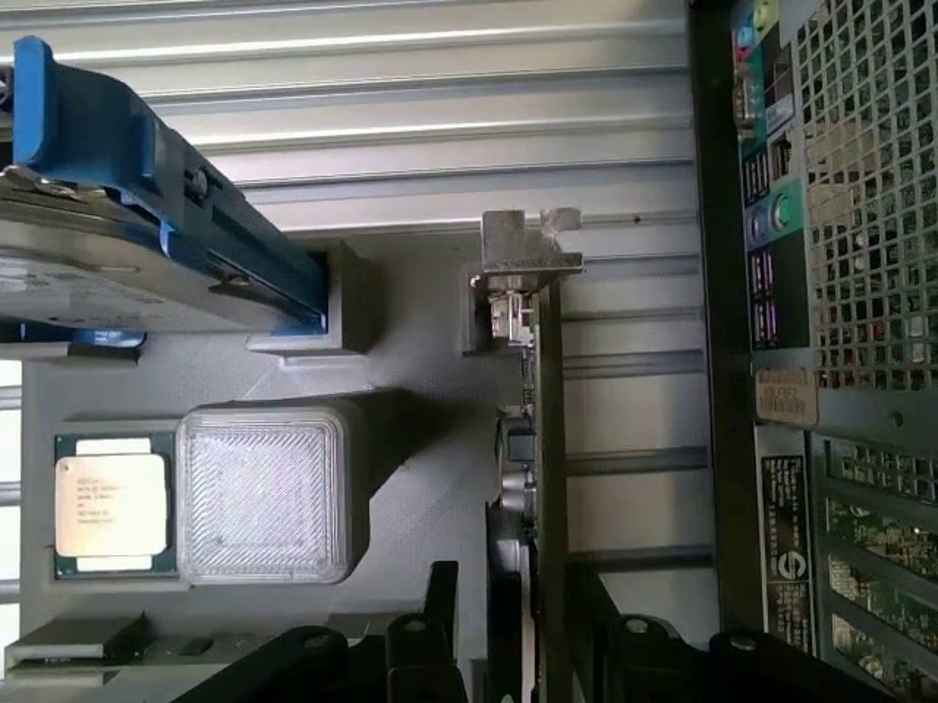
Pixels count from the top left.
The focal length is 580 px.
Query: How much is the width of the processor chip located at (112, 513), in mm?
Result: 42
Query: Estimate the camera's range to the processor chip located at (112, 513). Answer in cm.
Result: 21
